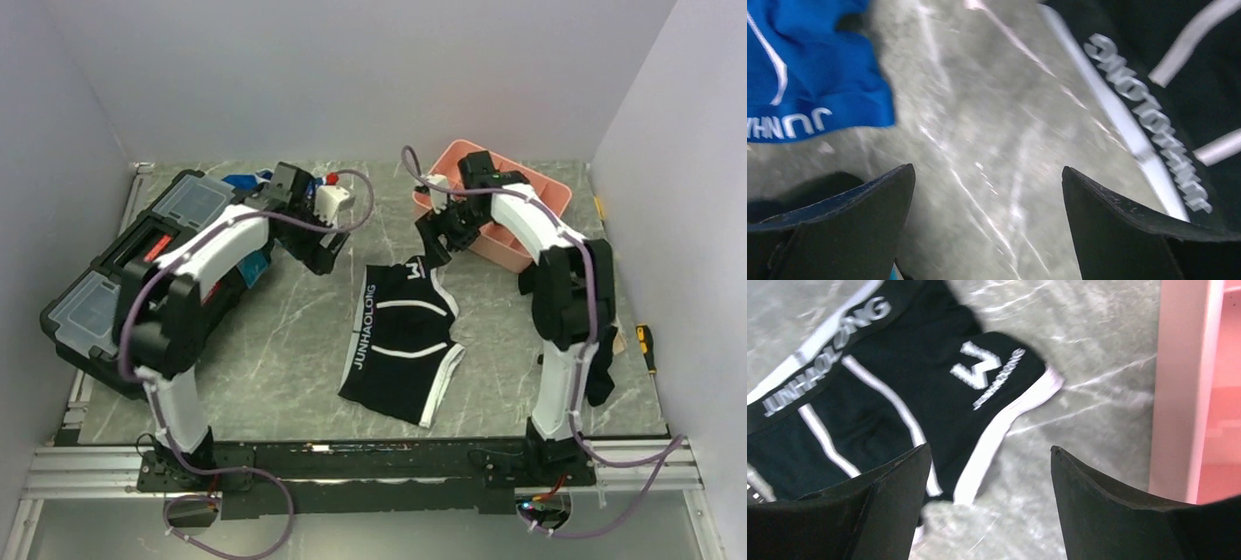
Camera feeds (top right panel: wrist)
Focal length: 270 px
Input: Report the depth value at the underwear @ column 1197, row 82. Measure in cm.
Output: 21.6 cm
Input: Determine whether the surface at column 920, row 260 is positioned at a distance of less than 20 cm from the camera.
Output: no
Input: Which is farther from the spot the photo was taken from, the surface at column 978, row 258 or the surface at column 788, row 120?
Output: the surface at column 978, row 258
